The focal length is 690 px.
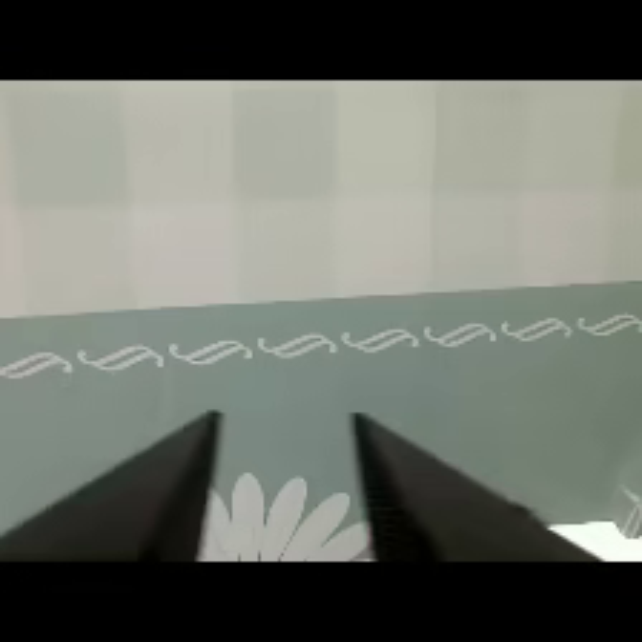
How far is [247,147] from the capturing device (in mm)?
261

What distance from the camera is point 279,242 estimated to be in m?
0.272

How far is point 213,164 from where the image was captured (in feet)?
0.853

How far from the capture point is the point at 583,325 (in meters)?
0.304

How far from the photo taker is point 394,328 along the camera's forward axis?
0.289 m

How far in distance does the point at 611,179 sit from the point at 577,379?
0.291 ft

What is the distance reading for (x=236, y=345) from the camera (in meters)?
0.279

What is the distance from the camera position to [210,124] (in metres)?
0.256

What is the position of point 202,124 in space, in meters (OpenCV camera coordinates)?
(-0.036, -0.077, 0.256)

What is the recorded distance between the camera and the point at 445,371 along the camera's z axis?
0.976 feet

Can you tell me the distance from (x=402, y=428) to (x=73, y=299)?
0.482ft

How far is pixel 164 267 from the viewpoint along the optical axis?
266mm

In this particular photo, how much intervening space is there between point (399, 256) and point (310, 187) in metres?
0.046

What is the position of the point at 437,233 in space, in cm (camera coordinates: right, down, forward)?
(5.7, -4.0, 28.2)

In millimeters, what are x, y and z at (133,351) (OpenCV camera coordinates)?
(-65, 8, 272)

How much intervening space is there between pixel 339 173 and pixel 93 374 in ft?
0.410

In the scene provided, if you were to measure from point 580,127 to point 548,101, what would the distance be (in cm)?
1.8

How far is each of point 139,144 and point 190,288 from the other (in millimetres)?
57
